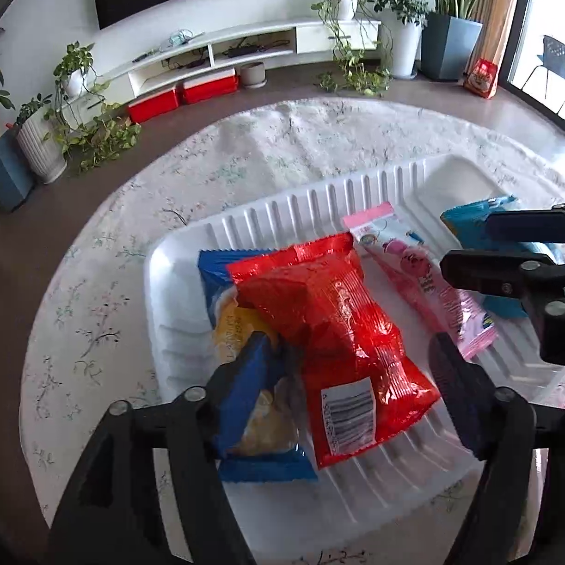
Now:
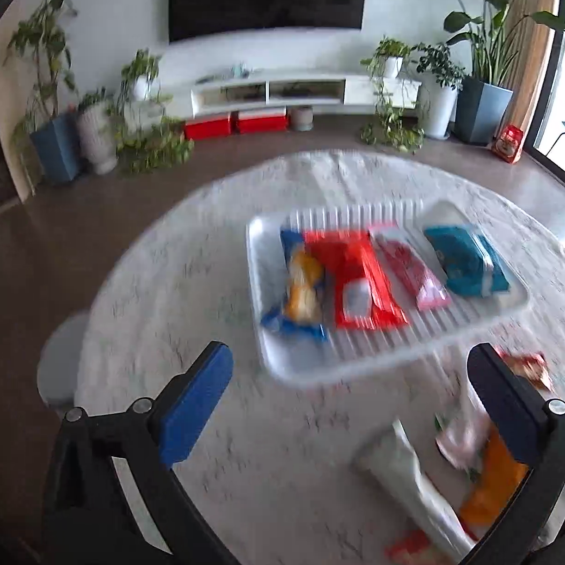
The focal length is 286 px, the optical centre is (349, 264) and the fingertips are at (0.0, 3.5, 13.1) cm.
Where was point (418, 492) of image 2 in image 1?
out of view
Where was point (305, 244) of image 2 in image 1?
[238, 288]
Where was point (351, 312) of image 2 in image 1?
[345, 445]
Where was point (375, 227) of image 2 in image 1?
[358, 221]
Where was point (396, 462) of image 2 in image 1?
out of view
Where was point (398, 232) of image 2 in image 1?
[398, 223]
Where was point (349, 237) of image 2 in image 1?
[314, 254]
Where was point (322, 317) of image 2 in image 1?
[295, 431]
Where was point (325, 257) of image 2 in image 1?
[275, 314]
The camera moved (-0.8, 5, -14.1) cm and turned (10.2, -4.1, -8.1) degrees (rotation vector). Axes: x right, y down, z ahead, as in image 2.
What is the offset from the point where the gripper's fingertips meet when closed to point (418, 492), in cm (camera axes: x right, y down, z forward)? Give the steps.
In image 1: out of view, so can't triangulate
Estimated depth ≈ 13.4 cm
Right of the camera ≈ 4.4 cm
Down from the camera ≈ 14.5 cm
From the fingertips = (right, down, depth) − fingertips = (4.4, 14.5, 13.4) − (0.0, 3.5, 13.1) = (4.4, 11.0, 0.3) cm
Between the fingers? no
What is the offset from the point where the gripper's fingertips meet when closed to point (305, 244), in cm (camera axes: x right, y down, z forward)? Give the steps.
In image 1: (238, 288)
Lens distortion: small
Corrected for the turn = (238, 288) rotated by (-10.2, 4.1, 8.1) degrees = (253, 324)
Shift in y = 324 − 244 = 80 px
Pixels from centre = 324 − 264 = 60 px
Depth = (focal length × move down − pixels from centre × move ahead) / shift = (286 × 5 − 60 × (-14.1)) / 80 = (1430 − (-846)) / 80 = 2276 / 80 = 28.4 cm
Right of the camera = (x − centre x) × depth / focal length = (305 − 349) × 28.4 / 286 = -4.4 cm
Down from the camera = (y − centre y) × depth / focal length = (244 − 264) × 28.4 / 286 = -2.0 cm
From the fingertips = (right, down, depth) − fingertips = (-4.4, -2.0, 28.4) − (0.0, 3.5, 13.1) = (-4.4, -5.5, 15.3) cm
Between the fingers? no
